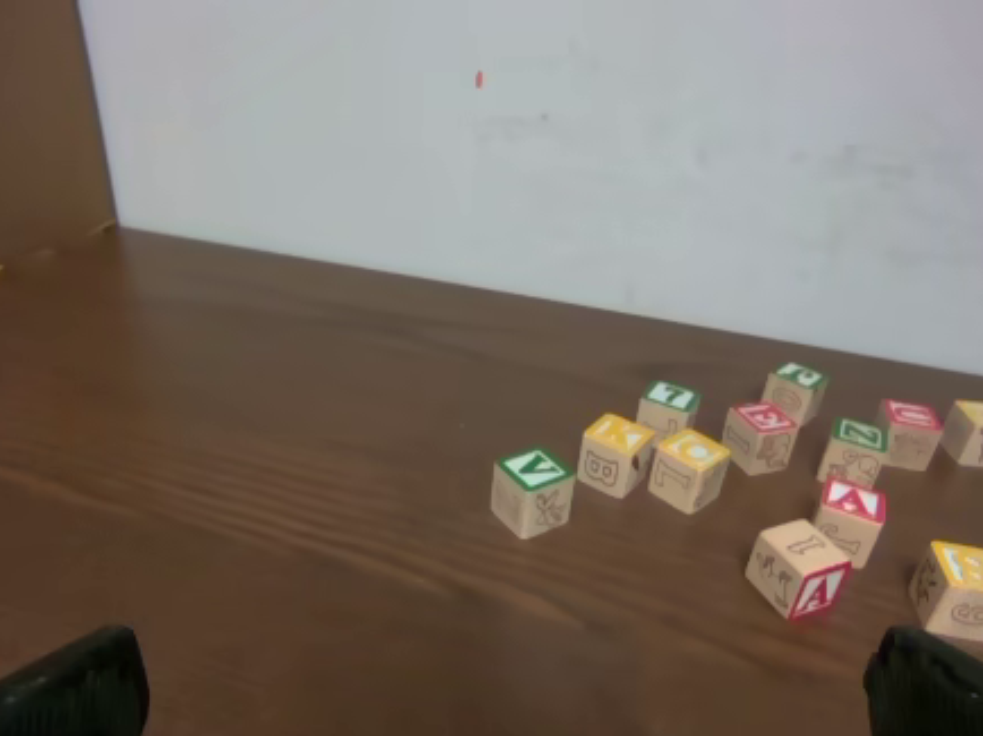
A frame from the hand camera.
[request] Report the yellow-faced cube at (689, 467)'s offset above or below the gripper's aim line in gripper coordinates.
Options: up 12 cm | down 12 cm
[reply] down 12 cm
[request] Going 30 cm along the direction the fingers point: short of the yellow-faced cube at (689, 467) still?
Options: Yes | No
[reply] No
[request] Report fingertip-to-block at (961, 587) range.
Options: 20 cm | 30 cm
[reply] 30 cm
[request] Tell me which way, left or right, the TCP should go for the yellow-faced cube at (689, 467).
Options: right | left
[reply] right
